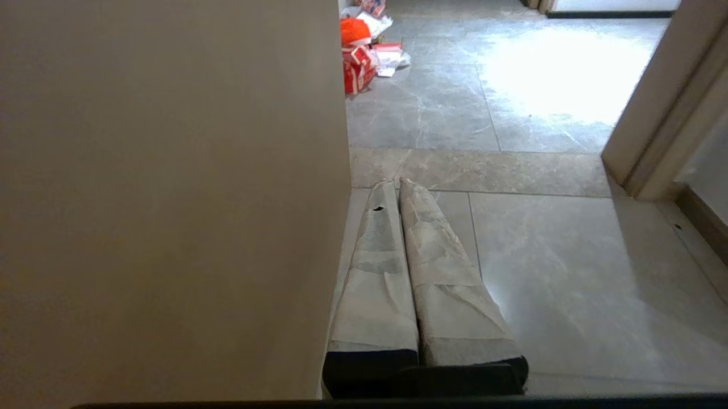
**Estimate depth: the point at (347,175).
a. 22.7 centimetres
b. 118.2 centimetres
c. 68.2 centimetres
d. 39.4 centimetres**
b

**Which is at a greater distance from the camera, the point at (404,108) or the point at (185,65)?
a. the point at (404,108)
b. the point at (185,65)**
a

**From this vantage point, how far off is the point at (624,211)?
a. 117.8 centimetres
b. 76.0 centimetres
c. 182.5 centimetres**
a

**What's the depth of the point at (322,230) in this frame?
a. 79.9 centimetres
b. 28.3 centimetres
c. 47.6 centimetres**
a

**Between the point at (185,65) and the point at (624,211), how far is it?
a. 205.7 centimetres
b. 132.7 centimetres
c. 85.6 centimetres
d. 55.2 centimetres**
b

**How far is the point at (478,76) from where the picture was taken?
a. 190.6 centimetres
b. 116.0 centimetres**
a

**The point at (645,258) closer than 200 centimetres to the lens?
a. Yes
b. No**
a

